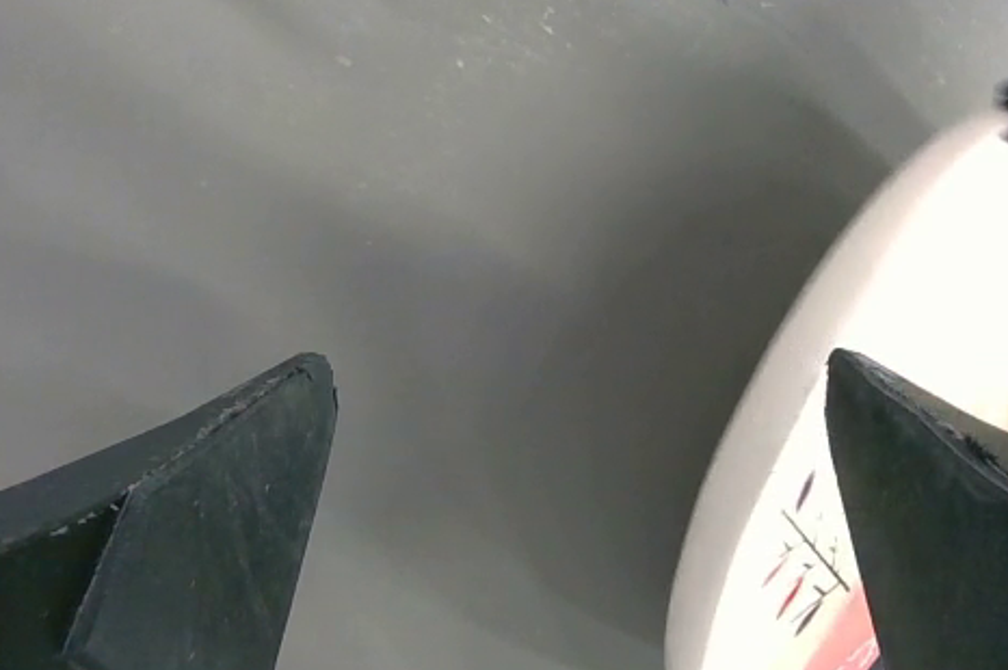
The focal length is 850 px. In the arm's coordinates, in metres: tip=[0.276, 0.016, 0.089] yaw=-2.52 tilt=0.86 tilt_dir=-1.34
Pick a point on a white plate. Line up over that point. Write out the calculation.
White plate: pixel (760, 563)
Going straight down, the gripper lands at: (458, 315)
Gap right in the picture: about 0.050 m
Gap up in the picture: about -0.051 m
Picture right, in the arm's axes = (cos(yaw), sin(yaw)) = (cos(-2.52), sin(-2.52)) = (-0.813, -0.582)
Picture up, in the arm's axes = (-sin(yaw), cos(yaw)) = (0.582, -0.813)
Move = gap right * picture right + gap up * picture up = 0.050 * (-0.813, -0.582) + (-0.051) * (0.582, -0.813) = (-0.070, 0.012) m
New position = tip + move = (0.276, 0.016) + (-0.070, 0.012) = (0.206, 0.028) m
Length of the move = sqrt((-0.070)^2 + 0.012^2) = 0.071 m
Lined up to begin with (within 0.02 m)? 0.071 >= 0.02, so no
